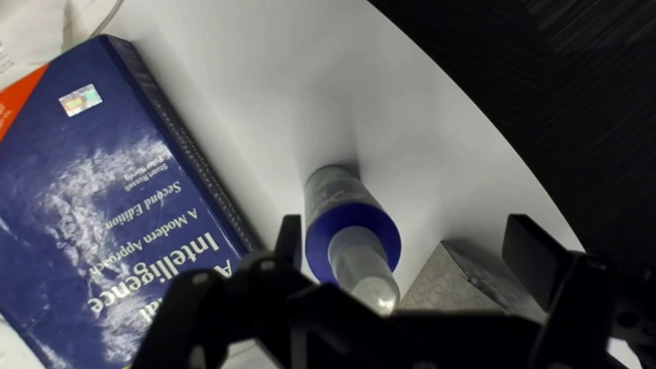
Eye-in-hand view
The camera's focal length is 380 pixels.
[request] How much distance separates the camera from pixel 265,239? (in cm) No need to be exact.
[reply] Depth: 34 centimeters.
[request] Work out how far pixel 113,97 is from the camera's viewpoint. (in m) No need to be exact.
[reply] 0.26 meters, roughly.
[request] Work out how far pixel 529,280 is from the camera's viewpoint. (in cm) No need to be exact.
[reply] I'd estimate 14 centimeters.
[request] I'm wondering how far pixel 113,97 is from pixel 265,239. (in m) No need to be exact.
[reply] About 0.16 meters apart.
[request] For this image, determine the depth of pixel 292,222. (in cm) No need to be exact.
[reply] Looks like 15 centimeters.
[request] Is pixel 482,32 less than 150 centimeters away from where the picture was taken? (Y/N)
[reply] Y
